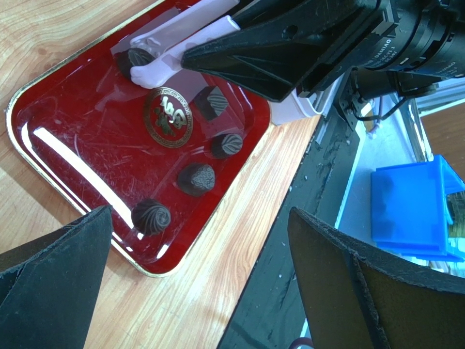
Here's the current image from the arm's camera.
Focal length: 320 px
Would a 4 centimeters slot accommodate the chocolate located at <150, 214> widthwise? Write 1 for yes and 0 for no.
1
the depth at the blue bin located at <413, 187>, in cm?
52.5 centimeters
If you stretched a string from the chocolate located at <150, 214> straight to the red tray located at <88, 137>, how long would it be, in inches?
2.9 inches
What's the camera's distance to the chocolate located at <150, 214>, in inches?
9.5 inches
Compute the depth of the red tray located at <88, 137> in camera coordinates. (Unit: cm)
23.0 centimeters
